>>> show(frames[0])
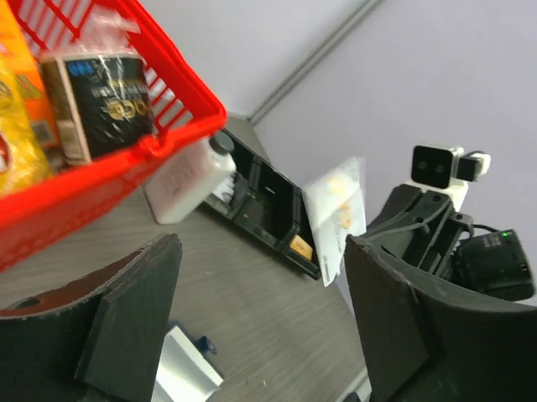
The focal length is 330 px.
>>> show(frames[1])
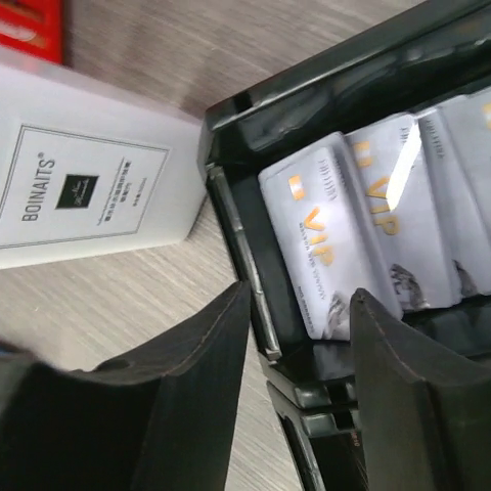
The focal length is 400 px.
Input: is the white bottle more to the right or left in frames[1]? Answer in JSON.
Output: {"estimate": "left"}
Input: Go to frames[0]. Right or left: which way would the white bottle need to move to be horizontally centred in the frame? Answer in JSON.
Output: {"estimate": "right"}
